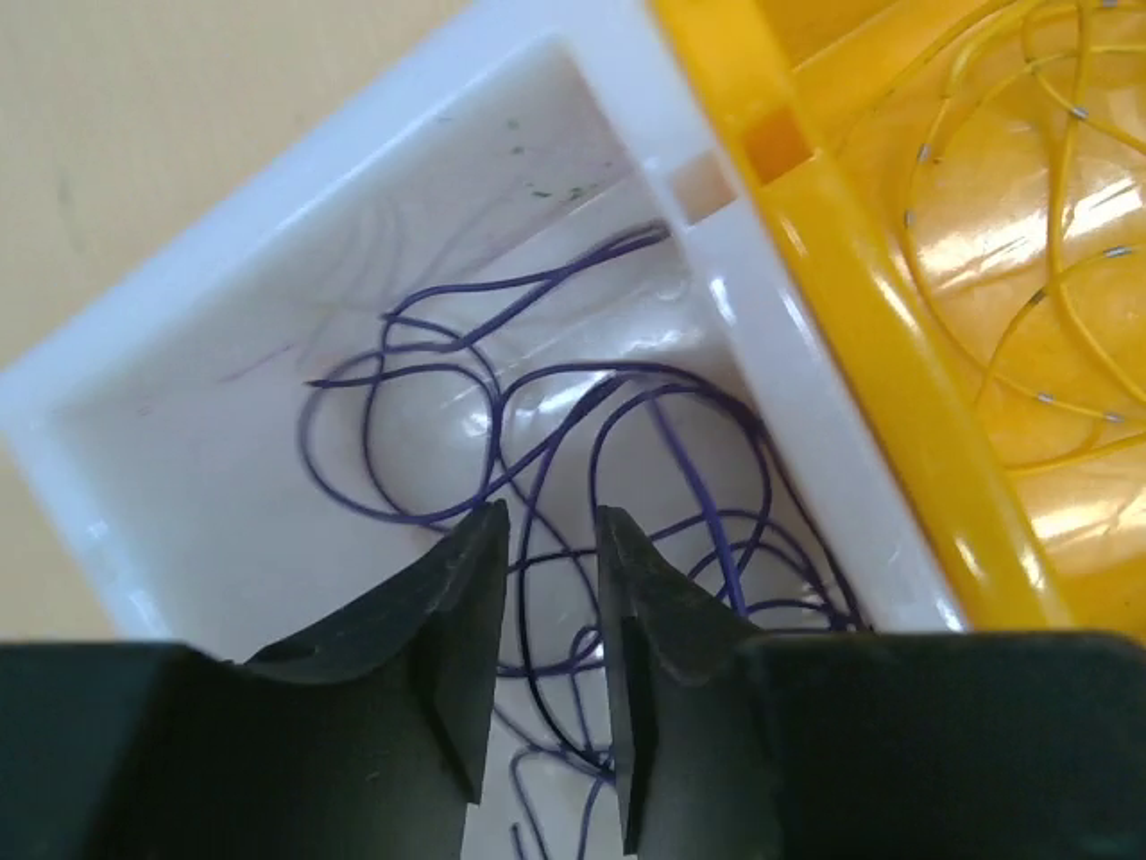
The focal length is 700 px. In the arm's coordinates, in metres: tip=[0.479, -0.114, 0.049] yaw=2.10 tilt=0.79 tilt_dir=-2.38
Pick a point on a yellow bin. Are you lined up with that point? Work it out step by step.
Yellow bin: at (937, 153)
Going straight down, the gripper lands at: (579, 491)
Error right in the image ≈ 0.078 m
Error up in the image ≈ 0.075 m
Image right, in the arm's axes = (cos(yaw), sin(yaw)) = (cos(2.10), sin(2.10)) = (-0.505, 0.863)
Image up, in the arm's axes = (-sin(yaw), cos(yaw)) = (-0.863, -0.505)
Move = error right * image right + error up * image up = 0.078 * (-0.505, 0.863) + 0.075 * (-0.863, -0.505) = (-0.104, 0.029) m
Target = tip + move = (0.479, -0.114) + (-0.104, 0.029) = (0.375, -0.085) m
Distance to move = sqrt((-0.104)^2 + 0.029^2) = 0.108 m
Lined up (within 0.02 m)? 0.108 >= 0.02, so no
